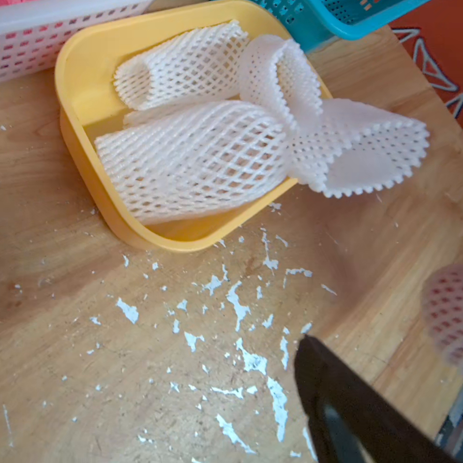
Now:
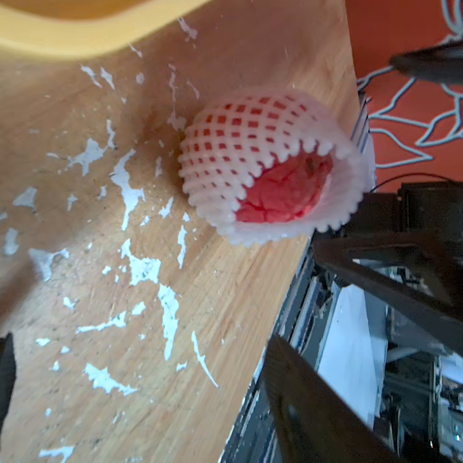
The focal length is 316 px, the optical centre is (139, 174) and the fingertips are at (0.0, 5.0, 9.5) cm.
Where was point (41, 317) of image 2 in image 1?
[191, 372]
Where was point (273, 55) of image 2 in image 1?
[362, 204]
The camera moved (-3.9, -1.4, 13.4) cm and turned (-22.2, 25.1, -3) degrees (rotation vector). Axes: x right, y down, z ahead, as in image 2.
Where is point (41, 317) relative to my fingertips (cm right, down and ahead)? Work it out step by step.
In image 1: (191, 372)
Lens distortion: small, but non-square pixels can throw off triangulation
Depth by eye ≈ 11.9 cm
Right of the camera ≈ -3.7 cm
Down from the camera ≈ 5.0 cm
Offset = (right, down, depth) - fingertips = (-3.7, 5.0, 11.9) - (0.0, 5.0, 9.5) = (-3.7, 0.0, 2.4) cm
Would the fingertips close on that exact spot? no
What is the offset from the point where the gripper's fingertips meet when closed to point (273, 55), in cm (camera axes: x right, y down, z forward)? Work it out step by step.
In image 1: (362, 204)
Lens distortion: small
Corrected for the turn = (362, 204) rotated by (22.2, -25.1, 3) degrees = (199, 89)
Shift in x = 199 - 273 = -74 px
Pixels from centre = 199 - 139 = 60 px
Depth = (focal length × move right - pixels from centre × move ahead) / shift = (316 × (-3.9) - 60 × 13.4) / (-74) = (-1232.4 - 804) / (-74) = -2036.4 / (-74) = 27.5 cm
Right of the camera ≈ 11.6 cm
Down from the camera ≈ -9.7 cm
Offset = (right, down, depth) - fingertips = (11.6, -9.7, 27.5) - (0.0, 5.0, 9.5) = (11.6, -14.7, 18.0) cm
Would the fingertips close on that exact spot? no
